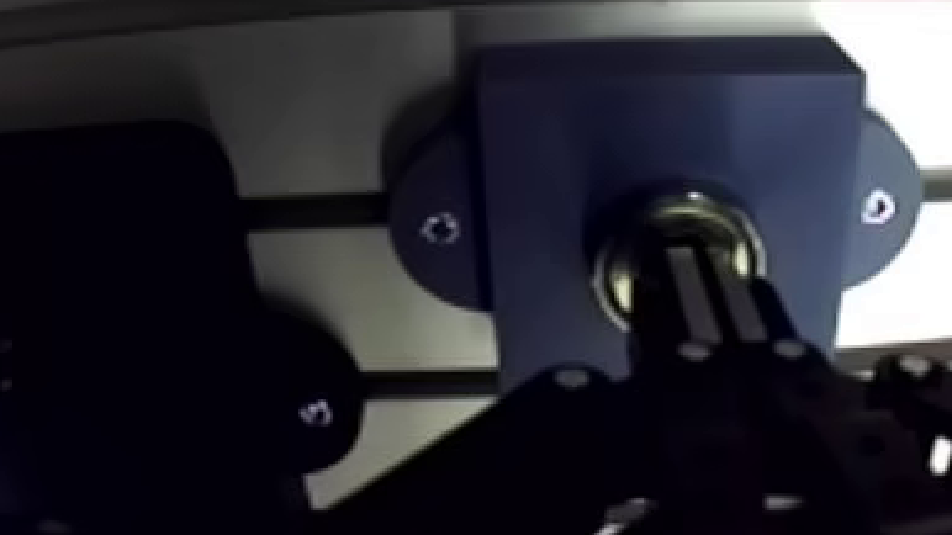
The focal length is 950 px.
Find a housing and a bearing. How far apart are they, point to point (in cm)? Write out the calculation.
Housing: at (551, 154), depth ≈ 17.9 cm
Bearing: at (679, 245), depth ≈ 17.7 cm
Offset in the image plane ≈ 3.0 cm
Depth offset = 17.9 - 17.7 = 0.2 cm
Distance = √(offset in the image plane² + depth offset²) = √(3.0² + 0.2²) = 3.0 cm
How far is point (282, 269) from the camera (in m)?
0.221
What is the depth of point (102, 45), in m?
0.194
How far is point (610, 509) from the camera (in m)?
0.131
